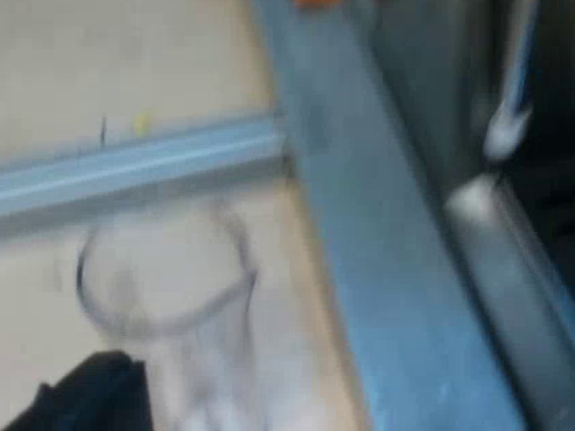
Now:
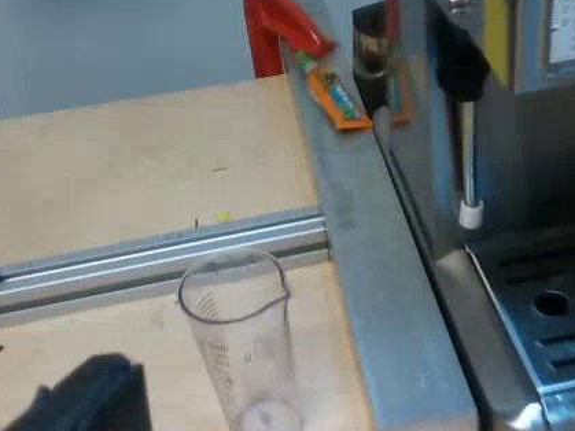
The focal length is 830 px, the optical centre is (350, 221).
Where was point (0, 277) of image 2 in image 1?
out of view
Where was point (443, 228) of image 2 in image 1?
[462, 153]
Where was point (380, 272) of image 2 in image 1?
[371, 214]
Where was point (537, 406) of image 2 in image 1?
out of view
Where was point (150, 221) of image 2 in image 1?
[38, 124]
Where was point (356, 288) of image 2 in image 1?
[338, 239]
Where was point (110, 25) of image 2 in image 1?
out of view
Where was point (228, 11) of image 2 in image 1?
out of view
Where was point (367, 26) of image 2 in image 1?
out of view
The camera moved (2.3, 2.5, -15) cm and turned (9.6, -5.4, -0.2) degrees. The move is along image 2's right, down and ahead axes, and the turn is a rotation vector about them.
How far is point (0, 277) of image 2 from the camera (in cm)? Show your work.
In image 1: out of view, so can't triangulate
Depth by eye ≈ 55.3 cm
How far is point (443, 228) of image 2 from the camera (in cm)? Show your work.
In image 1: (462, 153)
Lens distortion: small
Corrected for the turn = (462, 153) rotated by (-9.6, 5.4, 0.2) degrees = (543, 293)
Parallax in x = 543 - 443 = 100 px
Pixels from centre = 543 - 350 = 193 px
Depth = (focal length * move right - pixels from centre * move ahead) / parallax = (830 * 2.3 - 193 * (-15)) / 100 = (1909 - (-2895)) / 100 = 4804 / 100 = 48.0 cm
